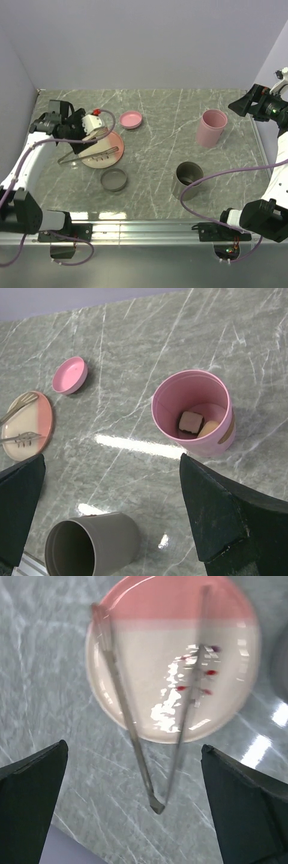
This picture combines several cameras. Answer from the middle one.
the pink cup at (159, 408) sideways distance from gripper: right 6.9 centimeters
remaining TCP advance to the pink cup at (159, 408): 18.7 centimeters
